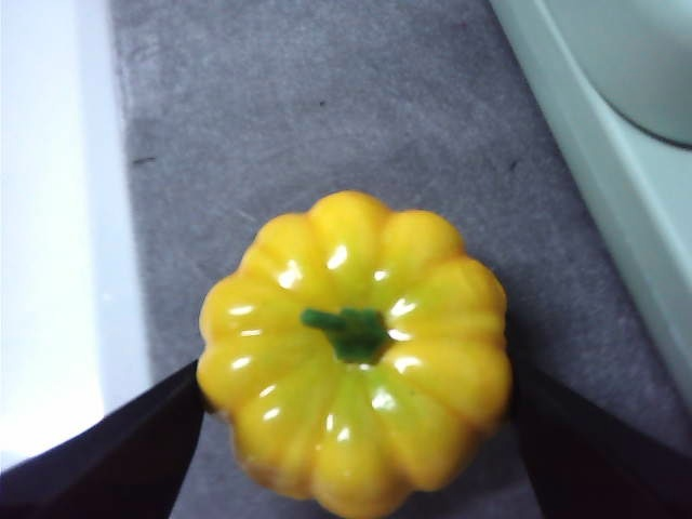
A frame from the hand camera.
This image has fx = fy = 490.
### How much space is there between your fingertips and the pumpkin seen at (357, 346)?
My estimate: 0.023 meters.

